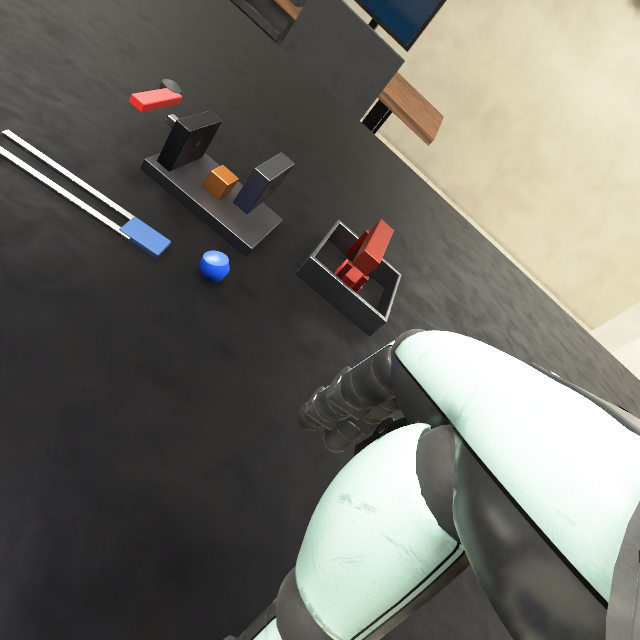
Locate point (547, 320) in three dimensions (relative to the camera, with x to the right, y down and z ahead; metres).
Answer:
(0.669, 0.001, 1.315)

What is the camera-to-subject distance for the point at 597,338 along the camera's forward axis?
2.746 meters

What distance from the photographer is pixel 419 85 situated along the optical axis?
4512 millimetres

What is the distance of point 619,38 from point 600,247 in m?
1.950

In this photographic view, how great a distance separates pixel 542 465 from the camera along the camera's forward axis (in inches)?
2.55

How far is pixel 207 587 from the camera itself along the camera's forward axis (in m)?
0.340

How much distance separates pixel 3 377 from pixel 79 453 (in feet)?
0.269

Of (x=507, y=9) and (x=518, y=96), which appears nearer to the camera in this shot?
(x=507, y=9)

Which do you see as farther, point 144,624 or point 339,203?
point 339,203

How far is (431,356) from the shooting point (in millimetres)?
111

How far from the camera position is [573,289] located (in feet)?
16.812

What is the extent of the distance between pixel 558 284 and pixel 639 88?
79.48 inches

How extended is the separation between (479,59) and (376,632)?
5111 millimetres

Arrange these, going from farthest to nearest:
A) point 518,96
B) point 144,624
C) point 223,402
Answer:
point 518,96, point 223,402, point 144,624

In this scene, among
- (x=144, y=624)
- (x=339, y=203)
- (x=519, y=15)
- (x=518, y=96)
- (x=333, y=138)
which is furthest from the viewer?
(x=518, y=96)

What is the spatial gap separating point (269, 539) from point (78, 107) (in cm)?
58.3

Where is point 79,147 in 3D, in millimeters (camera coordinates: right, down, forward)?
(-294, -211, 546)

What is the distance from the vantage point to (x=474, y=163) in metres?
4.738

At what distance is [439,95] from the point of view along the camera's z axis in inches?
177.44

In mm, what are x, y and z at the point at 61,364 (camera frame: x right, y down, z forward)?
(-216, 37, 374)

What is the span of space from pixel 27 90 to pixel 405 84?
120.19 inches

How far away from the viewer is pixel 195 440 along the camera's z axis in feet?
1.333
